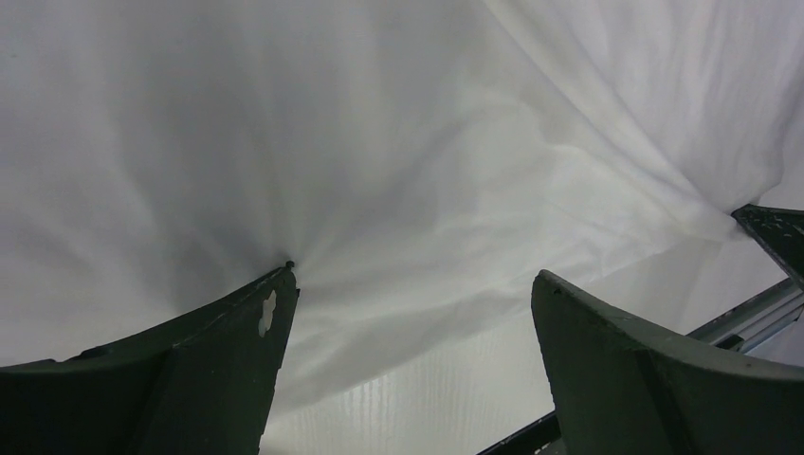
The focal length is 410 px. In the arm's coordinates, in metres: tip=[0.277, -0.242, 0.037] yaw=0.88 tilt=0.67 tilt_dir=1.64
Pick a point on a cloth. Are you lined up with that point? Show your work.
Cloth: pixel (379, 123)
Going straight down, the gripper lands at: (379, 252)
Error right in the image ≈ 0.001 m
Error up in the image ≈ 0.052 m
Image right, in the arm's axes = (cos(yaw), sin(yaw)) = (cos(0.88), sin(0.88)) = (0.637, 0.771)
Image up, in the arm's axes = (-sin(yaw), cos(yaw)) = (-0.771, 0.637)
Move = error right × image right + error up × image up = 0.001 × (0.637, 0.771) + 0.052 × (-0.771, 0.637) = (-0.039, 0.034) m
Goal = tip + move = (0.277, -0.242) + (-0.039, 0.034) = (0.238, -0.208) m
Distance to move = √((-0.039)² + 0.034²) = 0.052 m
Lined up (within 0.02 m)? 0.052 ≥ 0.02, so no
